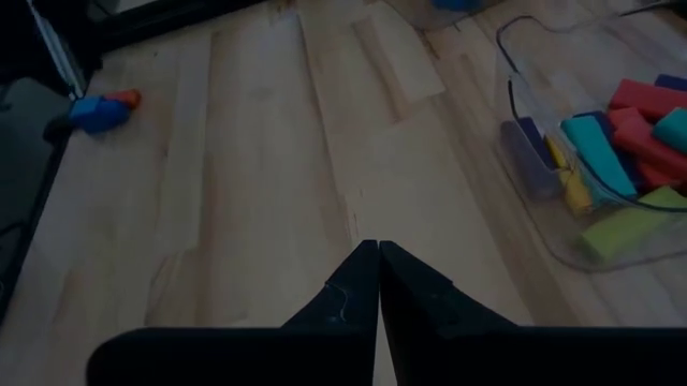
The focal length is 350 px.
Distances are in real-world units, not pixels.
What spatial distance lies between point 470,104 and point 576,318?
21.3cm

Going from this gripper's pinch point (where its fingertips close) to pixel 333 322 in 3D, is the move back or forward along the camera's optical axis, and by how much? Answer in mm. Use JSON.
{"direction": "back", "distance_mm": 50}

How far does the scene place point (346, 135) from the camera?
1.185ft

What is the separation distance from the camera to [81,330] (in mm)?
300

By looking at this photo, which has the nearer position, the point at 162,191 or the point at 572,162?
the point at 572,162

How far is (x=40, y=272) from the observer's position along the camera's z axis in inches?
13.56

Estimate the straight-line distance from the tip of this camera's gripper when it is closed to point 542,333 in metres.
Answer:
0.07

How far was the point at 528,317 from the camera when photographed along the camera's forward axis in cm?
23.7

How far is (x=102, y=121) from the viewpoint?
44.0 centimetres

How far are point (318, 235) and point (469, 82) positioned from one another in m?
0.23

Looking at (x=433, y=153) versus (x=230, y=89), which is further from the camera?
(x=230, y=89)

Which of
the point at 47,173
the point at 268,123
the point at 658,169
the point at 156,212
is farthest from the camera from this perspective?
the point at 47,173

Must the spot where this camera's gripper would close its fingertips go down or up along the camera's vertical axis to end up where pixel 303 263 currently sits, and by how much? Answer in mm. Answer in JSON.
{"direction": "down", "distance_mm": 38}

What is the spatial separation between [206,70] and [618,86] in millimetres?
472

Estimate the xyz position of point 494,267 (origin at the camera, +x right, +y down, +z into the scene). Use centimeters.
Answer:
(10.9, 5.4, 26.0)

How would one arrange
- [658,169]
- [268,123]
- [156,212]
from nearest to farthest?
1. [658,169]
2. [156,212]
3. [268,123]

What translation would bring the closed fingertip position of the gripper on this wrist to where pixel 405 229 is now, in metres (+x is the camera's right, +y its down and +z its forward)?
(0.037, 0.010, 0.182)

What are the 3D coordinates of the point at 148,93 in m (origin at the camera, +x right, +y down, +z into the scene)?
(-0.276, -0.141, 0.478)

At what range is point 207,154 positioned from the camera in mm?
388

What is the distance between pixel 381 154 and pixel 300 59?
200mm

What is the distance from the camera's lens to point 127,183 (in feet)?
1.27

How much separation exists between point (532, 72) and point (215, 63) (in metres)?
0.40

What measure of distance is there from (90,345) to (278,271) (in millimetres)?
171

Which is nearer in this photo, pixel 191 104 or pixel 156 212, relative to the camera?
pixel 156 212

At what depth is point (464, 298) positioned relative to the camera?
68 millimetres

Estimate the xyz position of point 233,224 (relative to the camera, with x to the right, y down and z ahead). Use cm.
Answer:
(-10.8, 2.7, 32.9)

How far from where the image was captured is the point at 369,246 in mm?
101
